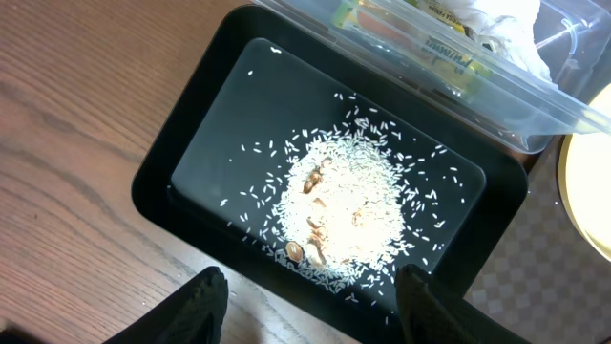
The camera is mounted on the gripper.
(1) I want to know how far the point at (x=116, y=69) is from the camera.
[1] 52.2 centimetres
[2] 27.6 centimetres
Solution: [2] 27.6 centimetres
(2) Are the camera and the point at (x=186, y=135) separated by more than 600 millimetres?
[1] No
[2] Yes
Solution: [1] No
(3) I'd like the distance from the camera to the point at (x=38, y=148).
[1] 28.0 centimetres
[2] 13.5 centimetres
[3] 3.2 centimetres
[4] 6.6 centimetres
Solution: [1] 28.0 centimetres
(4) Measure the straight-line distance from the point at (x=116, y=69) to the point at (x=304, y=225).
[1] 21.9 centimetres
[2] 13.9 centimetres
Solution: [1] 21.9 centimetres
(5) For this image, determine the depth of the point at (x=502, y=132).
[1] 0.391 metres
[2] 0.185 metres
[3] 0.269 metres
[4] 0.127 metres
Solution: [3] 0.269 metres
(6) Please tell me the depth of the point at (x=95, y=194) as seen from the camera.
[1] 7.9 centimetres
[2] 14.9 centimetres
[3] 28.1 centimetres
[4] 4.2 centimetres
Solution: [3] 28.1 centimetres
